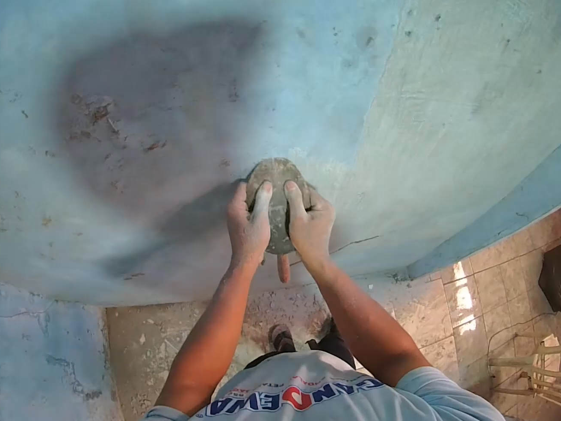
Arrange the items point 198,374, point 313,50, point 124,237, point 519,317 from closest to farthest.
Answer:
point 313,50 → point 198,374 → point 124,237 → point 519,317

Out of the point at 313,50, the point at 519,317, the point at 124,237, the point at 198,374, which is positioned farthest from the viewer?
the point at 519,317

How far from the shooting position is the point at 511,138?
397mm

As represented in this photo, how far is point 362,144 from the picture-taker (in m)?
0.405

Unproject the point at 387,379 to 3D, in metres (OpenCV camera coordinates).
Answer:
(0.169, 0.264, 0.327)

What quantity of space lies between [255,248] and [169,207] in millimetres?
214

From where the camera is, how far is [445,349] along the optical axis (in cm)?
122.3

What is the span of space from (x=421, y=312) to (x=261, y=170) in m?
1.448

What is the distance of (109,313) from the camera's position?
4.376 feet

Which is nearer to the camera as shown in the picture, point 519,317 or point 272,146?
point 272,146

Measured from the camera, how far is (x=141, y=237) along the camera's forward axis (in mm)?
595

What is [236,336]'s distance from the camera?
15.24 inches

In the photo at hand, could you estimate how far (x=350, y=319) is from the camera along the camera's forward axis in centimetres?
38.4

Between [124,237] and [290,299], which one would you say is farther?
[290,299]

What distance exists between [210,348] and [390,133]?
17.62 inches

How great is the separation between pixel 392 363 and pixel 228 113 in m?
0.433

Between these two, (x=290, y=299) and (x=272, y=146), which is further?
(x=290, y=299)

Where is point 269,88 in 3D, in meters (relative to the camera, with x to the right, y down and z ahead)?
(-0.013, -0.147, 0.290)

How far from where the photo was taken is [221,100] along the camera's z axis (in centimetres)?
29.2

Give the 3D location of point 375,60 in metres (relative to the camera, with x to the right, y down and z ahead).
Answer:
(0.111, -0.181, 0.263)

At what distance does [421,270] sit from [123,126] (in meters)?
1.497

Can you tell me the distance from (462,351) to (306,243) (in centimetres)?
162.8

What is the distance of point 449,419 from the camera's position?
0.495 feet
